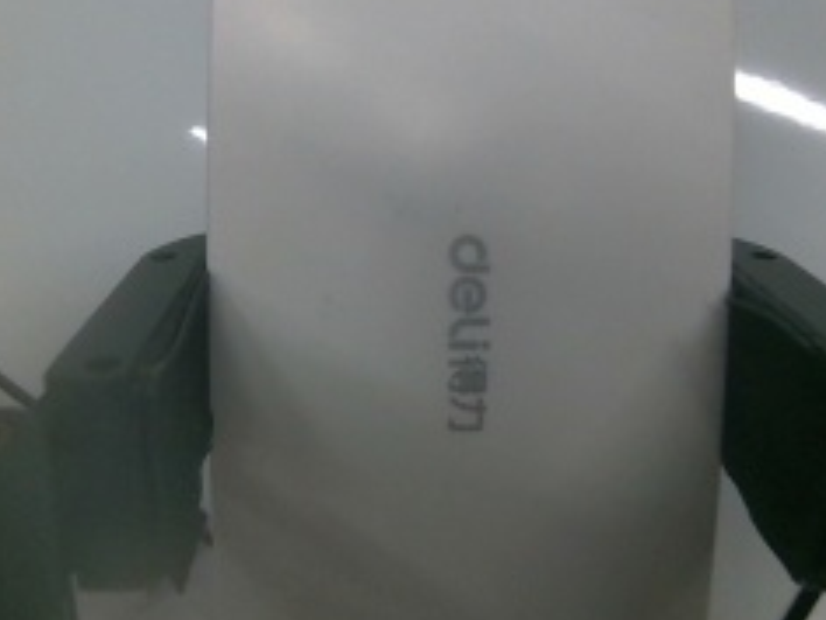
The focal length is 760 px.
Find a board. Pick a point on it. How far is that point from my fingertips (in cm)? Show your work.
Where the fingertips would meet: pixel (443, 282), depth: about 11.2 cm
Board: pixel (470, 92), depth: about 8.4 cm
Forward = object depth - fingertip depth = 8.4 - 11.2 = -2.8 cm
Right of the fingertips: about 0.1 cm
Down from the fingertips: about -2.2 cm
Straight-line distance = sqrt(forward^2 + right^2 + down^2) = sqrt((-2.8)^2 + 0.1^2 + (-2.2)^2) = 3.6 cm
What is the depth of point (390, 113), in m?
0.084
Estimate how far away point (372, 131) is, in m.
0.084
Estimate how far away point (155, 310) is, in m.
0.078
